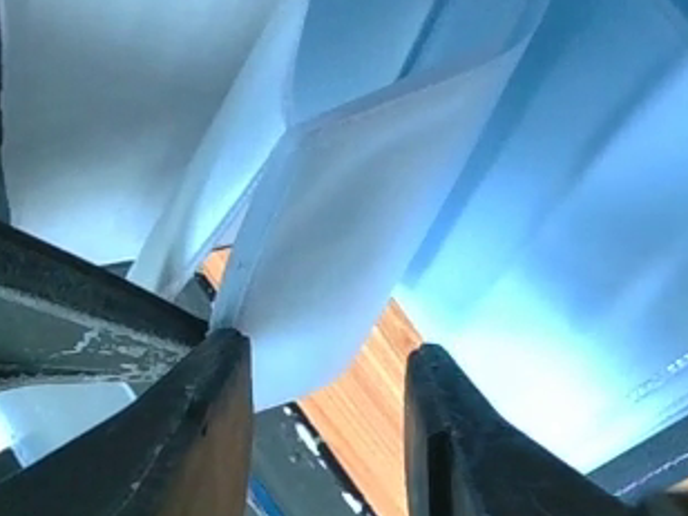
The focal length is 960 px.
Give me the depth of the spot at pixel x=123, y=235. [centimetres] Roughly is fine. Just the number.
16
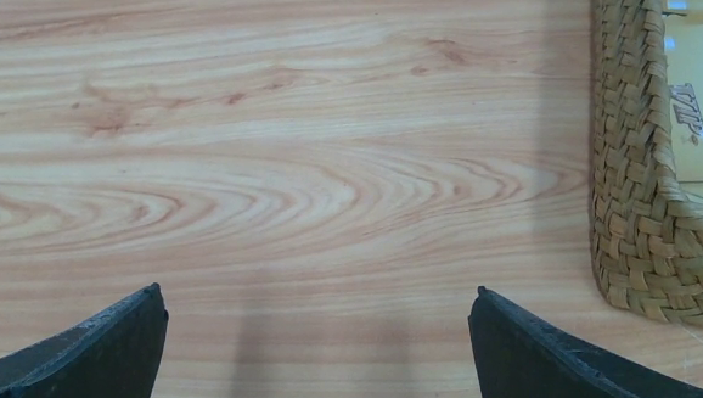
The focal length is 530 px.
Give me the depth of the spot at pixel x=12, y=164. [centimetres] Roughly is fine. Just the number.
27
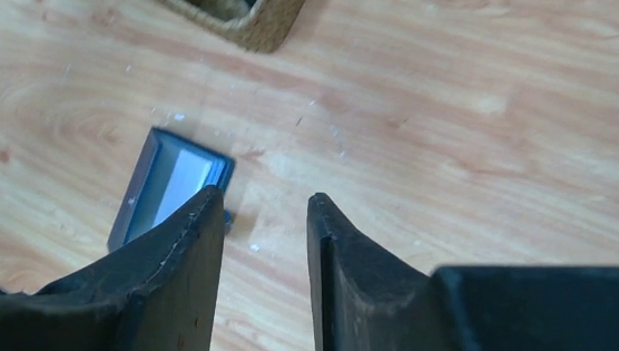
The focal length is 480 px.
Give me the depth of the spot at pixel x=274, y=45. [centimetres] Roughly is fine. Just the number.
36
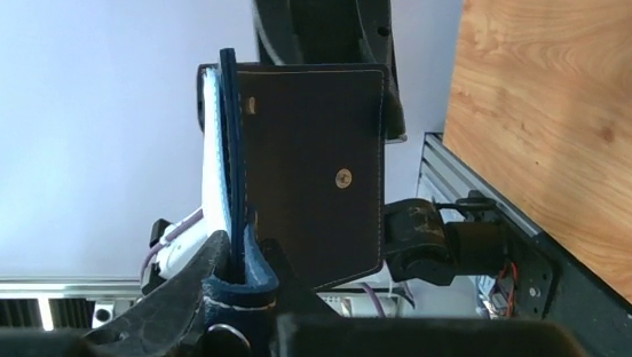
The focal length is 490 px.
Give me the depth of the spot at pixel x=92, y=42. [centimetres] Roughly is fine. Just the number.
73
